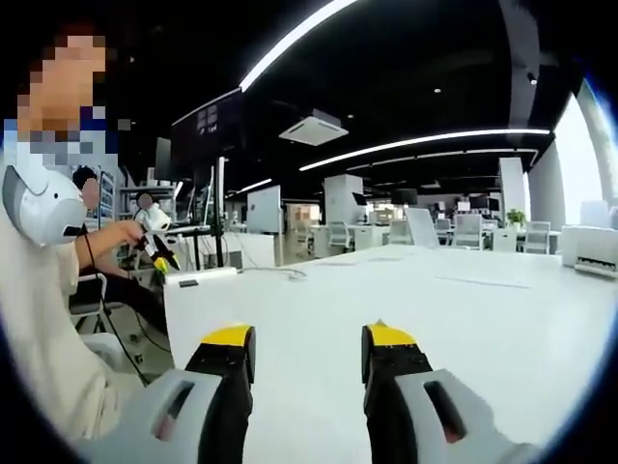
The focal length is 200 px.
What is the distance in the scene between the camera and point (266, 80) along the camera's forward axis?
209.0cm

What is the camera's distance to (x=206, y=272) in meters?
0.533

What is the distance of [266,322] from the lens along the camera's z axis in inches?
11.41

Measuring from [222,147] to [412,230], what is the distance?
4.303 ft

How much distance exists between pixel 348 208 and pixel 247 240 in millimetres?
3429

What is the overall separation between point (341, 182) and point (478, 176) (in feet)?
12.831

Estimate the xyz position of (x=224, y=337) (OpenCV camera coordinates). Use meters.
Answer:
(-0.043, 0.052, 0.088)

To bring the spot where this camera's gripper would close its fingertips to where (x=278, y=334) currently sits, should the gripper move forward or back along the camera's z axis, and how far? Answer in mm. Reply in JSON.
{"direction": "forward", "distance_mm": 125}

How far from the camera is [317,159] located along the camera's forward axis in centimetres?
469.6

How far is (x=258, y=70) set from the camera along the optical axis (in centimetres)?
165.0

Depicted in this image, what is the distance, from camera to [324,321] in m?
0.292

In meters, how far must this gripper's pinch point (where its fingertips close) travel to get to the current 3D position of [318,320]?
0.186

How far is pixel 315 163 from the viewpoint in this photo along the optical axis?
472.8 cm

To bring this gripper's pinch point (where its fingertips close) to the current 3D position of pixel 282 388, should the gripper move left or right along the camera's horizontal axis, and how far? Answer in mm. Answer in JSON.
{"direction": "left", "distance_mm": 36}

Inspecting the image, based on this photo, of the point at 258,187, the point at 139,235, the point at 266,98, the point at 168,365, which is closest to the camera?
the point at 139,235

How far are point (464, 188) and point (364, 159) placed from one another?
9.678 ft

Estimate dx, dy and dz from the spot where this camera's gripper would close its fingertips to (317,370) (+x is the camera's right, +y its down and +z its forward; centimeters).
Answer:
(-0.2, 8.5, 5.0)

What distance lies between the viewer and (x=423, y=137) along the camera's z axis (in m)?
3.255

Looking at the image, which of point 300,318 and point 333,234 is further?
point 333,234

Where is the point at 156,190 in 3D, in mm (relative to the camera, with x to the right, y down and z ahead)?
(-3336, -978, 3492)

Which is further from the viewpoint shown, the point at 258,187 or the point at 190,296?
the point at 258,187

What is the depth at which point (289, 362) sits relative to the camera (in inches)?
7.54

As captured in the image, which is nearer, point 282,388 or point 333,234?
point 282,388

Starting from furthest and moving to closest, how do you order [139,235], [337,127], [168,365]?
[337,127] → [168,365] → [139,235]

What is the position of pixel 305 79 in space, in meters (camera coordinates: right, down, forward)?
(-0.039, -2.065, 2.125)

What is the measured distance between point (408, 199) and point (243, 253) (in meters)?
3.512

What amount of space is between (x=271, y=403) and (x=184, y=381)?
0.122 m
